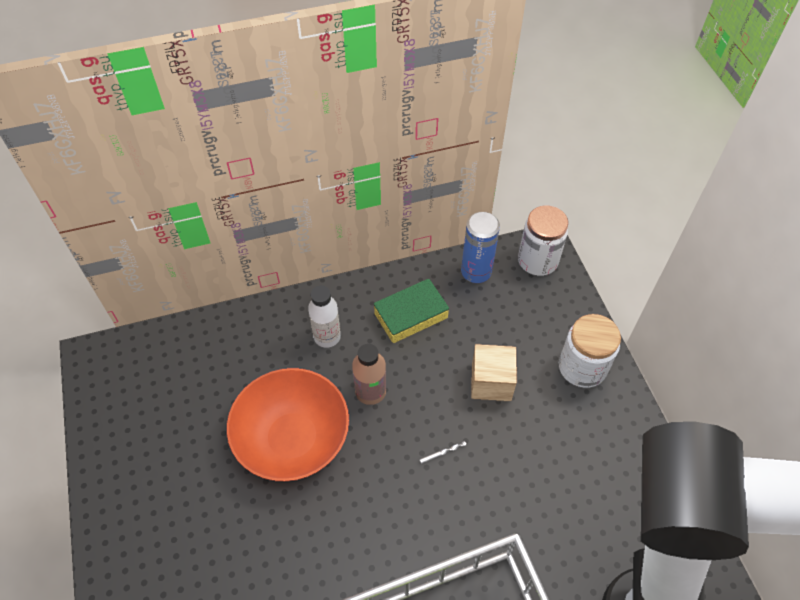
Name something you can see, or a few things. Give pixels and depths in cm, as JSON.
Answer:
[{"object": "can", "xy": [480, 247], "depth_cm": 120.9}]

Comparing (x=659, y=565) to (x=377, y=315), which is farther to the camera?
(x=377, y=315)

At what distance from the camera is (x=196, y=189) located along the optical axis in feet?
4.766

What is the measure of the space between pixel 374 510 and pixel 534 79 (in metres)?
1.810

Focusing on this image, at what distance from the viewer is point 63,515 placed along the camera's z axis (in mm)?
1696

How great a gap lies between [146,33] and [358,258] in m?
1.408

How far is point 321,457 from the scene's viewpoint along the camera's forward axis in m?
1.108

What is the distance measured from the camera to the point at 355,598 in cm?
92.5

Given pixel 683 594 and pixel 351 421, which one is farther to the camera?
pixel 351 421

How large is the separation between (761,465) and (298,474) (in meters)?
0.640

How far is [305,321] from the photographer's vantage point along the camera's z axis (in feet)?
4.118

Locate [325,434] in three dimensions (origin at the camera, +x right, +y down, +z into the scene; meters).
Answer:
(-0.112, 0.202, 1.137)

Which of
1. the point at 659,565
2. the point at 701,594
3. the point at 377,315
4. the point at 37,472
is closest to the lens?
the point at 659,565

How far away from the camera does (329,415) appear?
3.754ft

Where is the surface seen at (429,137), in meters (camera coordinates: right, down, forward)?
(0.059, -0.327, 1.522)

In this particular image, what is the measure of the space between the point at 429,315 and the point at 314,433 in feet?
0.865

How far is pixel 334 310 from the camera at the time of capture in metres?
1.160

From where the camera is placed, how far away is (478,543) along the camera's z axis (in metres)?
1.056
